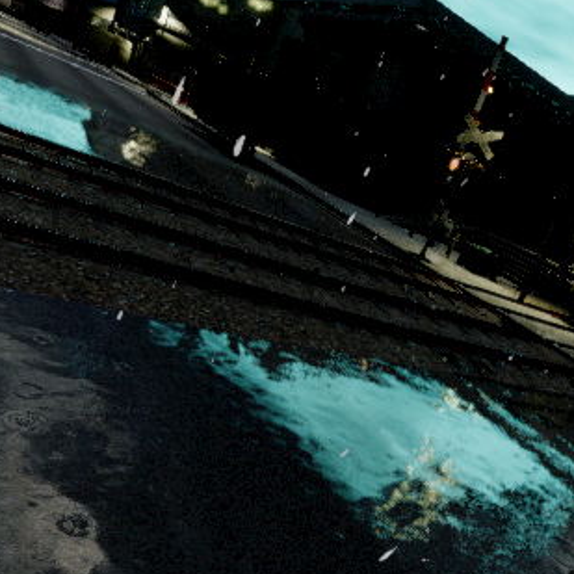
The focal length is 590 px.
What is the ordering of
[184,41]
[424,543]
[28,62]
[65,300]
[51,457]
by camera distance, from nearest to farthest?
1. [51,457]
2. [424,543]
3. [65,300]
4. [28,62]
5. [184,41]

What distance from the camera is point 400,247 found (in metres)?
22.6

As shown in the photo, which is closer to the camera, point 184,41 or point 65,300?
point 65,300

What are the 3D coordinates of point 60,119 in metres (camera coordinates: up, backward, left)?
(4.96, -20.27, 6.87)

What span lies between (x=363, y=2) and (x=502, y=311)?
25.1 m

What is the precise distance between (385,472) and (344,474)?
22.1 inches

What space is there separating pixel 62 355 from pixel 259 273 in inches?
221

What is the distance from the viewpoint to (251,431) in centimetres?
556

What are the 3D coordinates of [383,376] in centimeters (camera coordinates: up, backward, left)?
(-134, -858, -145)

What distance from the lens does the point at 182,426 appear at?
5222 mm

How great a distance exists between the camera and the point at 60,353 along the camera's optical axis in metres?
5.70

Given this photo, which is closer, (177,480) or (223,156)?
(177,480)

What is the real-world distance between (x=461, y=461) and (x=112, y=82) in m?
51.6

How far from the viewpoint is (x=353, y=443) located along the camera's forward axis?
6112mm

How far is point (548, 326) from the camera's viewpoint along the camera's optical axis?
19.1 m

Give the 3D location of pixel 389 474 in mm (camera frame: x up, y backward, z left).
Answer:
(-1905, -5718, -1042)

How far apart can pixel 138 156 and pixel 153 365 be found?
47.4 feet

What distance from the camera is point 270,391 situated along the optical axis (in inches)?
260

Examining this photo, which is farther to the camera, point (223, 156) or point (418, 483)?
point (223, 156)

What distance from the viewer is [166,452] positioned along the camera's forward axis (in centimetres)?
474

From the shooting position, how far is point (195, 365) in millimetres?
6554

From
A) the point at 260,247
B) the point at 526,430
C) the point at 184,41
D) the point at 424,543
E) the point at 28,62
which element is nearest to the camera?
the point at 424,543

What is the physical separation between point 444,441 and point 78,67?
2056 inches
